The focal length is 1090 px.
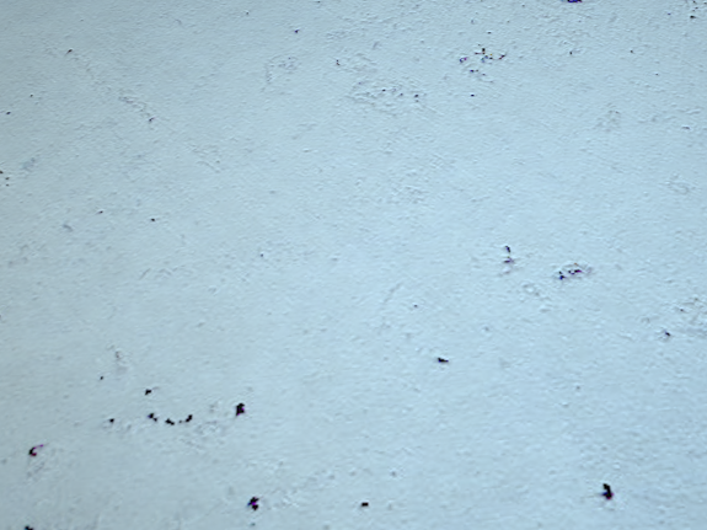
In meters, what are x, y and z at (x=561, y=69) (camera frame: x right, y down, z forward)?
(0.29, -0.28, 1.51)

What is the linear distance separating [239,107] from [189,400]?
0.52 m

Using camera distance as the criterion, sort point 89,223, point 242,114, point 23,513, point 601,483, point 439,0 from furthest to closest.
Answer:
point 439,0, point 242,114, point 89,223, point 23,513, point 601,483

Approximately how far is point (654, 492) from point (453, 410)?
22 cm

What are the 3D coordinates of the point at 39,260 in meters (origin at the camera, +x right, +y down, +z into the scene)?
(-0.38, -0.01, 1.35)

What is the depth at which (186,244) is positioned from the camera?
1342 millimetres

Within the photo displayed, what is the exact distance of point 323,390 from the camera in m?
1.15

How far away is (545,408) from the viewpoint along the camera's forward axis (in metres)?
1.09

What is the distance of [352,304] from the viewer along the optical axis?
1.23 m

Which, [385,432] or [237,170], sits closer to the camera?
[385,432]

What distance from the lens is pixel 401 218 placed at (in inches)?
52.3

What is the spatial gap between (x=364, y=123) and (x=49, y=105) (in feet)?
1.51

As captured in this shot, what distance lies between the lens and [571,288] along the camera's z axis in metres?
1.21

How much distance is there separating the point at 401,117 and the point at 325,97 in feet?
0.40

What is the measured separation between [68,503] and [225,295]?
0.30m

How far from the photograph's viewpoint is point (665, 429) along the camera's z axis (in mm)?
1056

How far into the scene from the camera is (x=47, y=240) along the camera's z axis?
4.52 feet

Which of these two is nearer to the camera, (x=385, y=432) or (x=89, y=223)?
(x=385, y=432)

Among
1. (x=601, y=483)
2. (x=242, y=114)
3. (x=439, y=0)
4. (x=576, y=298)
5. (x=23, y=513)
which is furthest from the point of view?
(x=439, y=0)

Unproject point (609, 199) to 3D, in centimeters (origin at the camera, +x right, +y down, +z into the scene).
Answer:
(31, -8, 131)

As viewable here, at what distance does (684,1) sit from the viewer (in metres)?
1.60

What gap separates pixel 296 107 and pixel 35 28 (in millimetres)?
502
